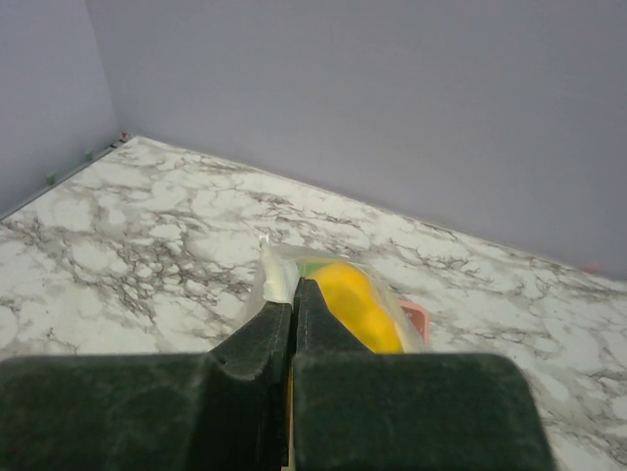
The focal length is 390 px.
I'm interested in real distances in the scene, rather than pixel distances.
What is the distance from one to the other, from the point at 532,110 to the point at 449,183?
0.183 metres

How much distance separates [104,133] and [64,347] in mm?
575

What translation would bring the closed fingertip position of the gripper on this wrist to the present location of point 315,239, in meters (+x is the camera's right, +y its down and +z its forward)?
(0.005, -0.017, 0.564)

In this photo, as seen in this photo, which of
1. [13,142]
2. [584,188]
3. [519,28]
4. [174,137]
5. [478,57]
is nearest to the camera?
[519,28]

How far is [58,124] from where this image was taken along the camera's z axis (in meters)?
0.779

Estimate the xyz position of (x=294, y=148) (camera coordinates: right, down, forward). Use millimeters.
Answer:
(-46, -186, 801)

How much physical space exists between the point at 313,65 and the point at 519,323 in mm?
558

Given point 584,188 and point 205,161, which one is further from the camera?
point 205,161

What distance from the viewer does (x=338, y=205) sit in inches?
31.34

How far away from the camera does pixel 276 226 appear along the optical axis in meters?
0.729

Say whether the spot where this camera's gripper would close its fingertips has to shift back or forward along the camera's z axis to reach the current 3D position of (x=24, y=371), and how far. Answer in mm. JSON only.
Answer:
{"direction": "back", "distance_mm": 117}

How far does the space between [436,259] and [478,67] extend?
327mm

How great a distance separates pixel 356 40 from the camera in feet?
2.050

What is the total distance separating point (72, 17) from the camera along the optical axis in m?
0.738

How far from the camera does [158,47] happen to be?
762 mm

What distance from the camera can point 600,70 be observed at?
1.748 ft

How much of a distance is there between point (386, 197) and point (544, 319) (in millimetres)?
359

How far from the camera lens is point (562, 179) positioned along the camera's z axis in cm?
64.5

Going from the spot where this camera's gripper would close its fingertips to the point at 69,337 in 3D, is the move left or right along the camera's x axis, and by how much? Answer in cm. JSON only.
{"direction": "left", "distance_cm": 33.3}

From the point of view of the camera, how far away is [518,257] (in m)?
0.737

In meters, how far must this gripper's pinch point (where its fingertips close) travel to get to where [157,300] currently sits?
0.496

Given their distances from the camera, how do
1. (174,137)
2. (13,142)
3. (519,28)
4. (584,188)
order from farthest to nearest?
(174,137) > (13,142) > (584,188) > (519,28)

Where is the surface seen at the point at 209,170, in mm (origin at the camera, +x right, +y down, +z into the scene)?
(-235, -149, 841)

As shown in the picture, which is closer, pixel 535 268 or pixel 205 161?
pixel 535 268

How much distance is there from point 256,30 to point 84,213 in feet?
1.487

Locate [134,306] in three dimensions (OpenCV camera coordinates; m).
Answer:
(-0.270, 0.101, 0.568)
